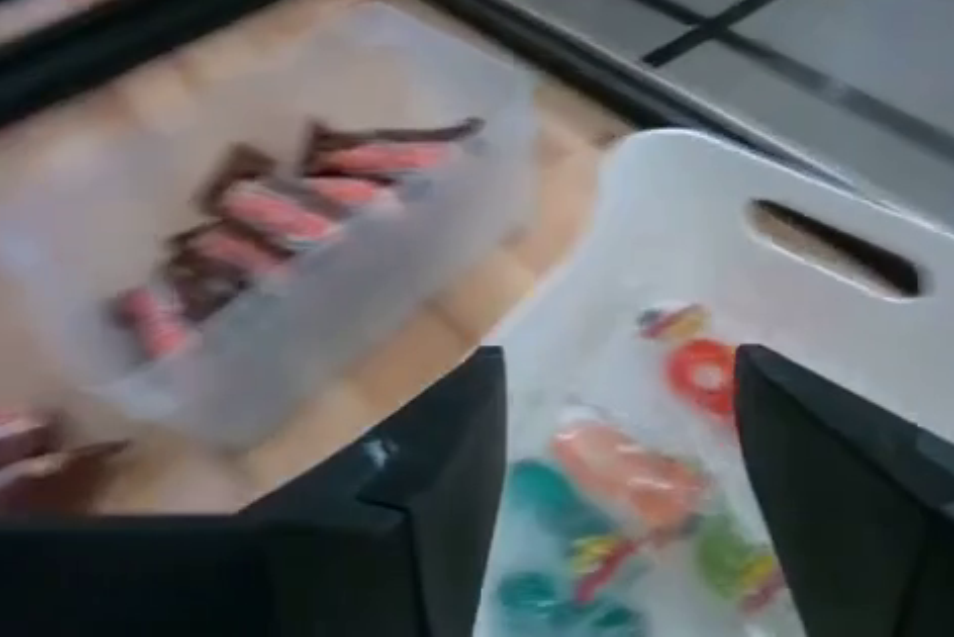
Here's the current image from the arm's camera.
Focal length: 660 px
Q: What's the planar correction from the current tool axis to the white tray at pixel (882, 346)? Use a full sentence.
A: It's 3.4 inches to the right and 1.6 inches down in the gripper's frame.
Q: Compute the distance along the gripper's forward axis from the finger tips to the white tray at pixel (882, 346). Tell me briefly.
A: I'd say 3.5 inches.
